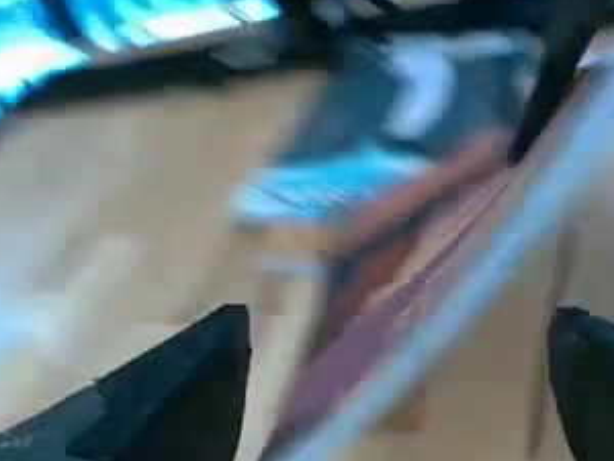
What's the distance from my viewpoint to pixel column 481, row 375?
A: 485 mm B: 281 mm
B

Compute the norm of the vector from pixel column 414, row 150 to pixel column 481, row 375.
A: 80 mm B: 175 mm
B

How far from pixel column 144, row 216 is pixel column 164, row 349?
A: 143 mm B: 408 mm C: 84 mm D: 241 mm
B

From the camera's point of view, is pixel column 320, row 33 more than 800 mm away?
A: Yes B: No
B

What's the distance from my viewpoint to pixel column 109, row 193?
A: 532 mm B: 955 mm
A

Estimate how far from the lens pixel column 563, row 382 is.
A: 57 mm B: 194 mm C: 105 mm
C

